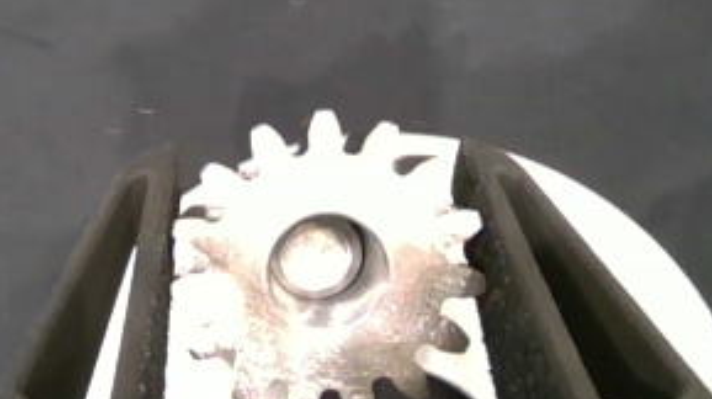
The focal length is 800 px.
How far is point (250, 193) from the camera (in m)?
0.10
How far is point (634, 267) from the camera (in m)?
0.14
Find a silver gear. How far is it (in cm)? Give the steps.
Pixel: (319, 232)
Endpoints: (321, 394), (336, 118)
Size in the image = √((336 - 321)² + (394 - 118)²) = 276 px
Actual size ≈ 3.7 cm
Distance from the camera = focal length · actual size / size in the image = 800 · 3.7 / 276 = 10.7 cm
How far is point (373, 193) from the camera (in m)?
0.10
